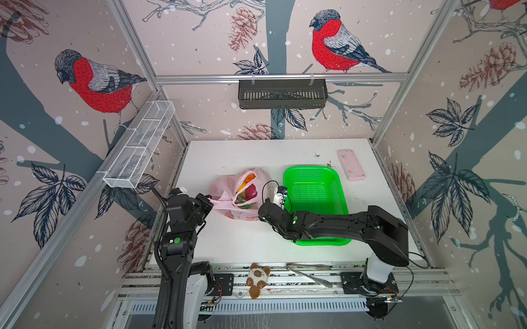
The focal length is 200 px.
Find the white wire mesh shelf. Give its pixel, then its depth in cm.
(134, 151), 77.9 cm
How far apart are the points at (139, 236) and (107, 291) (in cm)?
20.9
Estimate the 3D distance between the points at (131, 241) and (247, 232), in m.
0.470
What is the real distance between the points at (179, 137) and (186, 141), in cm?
5.8
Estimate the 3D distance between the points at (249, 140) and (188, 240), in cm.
83.8
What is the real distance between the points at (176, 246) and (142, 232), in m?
0.489
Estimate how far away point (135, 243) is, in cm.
83.1
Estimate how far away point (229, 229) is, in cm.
88.9
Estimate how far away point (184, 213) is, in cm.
56.6
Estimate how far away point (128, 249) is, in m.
0.790
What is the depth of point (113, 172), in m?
0.675
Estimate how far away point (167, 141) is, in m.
1.115
